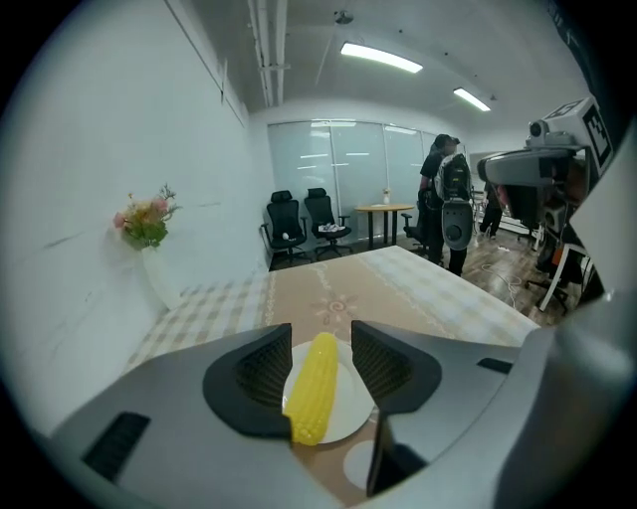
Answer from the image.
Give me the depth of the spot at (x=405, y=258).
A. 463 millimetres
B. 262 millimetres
A.
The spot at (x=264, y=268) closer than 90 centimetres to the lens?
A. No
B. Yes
A.
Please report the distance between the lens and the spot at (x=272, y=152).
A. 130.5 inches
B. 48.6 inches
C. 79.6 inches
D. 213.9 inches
C.
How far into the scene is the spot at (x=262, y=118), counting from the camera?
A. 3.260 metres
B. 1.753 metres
B.
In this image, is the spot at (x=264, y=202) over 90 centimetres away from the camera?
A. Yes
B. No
A.
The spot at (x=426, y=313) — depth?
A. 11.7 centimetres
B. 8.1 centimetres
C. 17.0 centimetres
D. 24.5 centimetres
D.
